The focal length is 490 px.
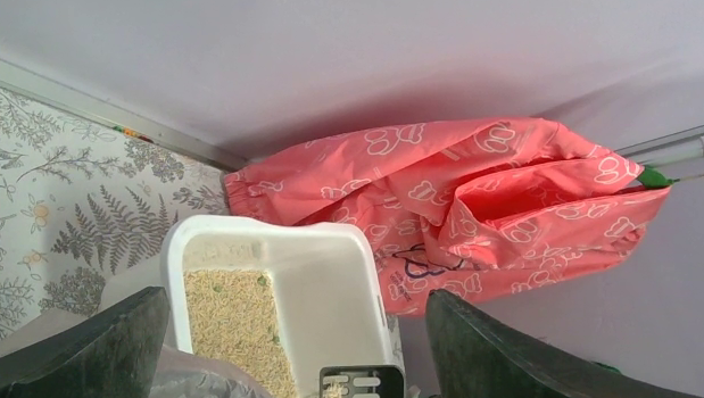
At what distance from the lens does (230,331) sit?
21.74 inches

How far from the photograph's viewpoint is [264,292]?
0.63m

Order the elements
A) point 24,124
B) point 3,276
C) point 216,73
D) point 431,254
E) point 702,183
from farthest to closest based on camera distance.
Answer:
point 702,183, point 431,254, point 216,73, point 24,124, point 3,276

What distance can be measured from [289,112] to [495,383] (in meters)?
0.53

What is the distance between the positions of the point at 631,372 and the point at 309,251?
1.850 ft

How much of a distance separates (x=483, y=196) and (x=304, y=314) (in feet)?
0.87

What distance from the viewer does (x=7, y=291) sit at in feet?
1.21

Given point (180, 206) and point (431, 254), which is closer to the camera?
point (180, 206)

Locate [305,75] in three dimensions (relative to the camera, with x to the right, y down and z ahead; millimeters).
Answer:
(-52, -132, 532)

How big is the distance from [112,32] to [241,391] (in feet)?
1.20

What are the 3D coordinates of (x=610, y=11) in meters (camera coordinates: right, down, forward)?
(0.249, -0.181, 0.511)

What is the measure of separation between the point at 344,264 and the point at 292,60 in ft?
0.81

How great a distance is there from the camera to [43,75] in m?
0.46

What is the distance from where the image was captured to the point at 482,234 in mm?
596

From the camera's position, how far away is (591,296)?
2.738ft

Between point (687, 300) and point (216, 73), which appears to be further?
point (687, 300)

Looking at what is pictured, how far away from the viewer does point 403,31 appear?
0.49 m

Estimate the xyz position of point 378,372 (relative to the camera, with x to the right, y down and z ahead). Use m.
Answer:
(0.025, 0.168, 0.468)

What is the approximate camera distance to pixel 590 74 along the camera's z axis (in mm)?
623

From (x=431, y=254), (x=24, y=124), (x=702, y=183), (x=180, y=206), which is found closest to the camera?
(x=24, y=124)

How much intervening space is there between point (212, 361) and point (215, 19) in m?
0.33

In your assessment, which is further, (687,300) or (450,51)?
(687,300)

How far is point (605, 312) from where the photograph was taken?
2.693 ft
